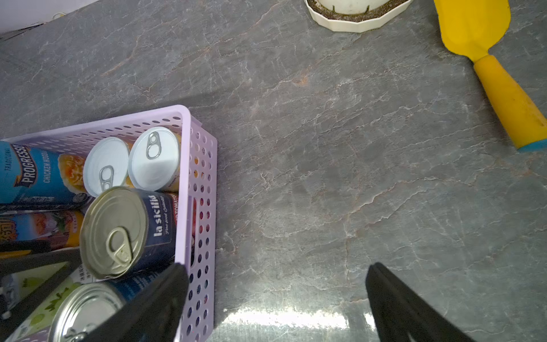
**Gripper fingertips — closer to the white plant pot at (335, 25) or the blue-labelled can at (128, 233)?
(A) the white plant pot (B) the blue-labelled can**
B

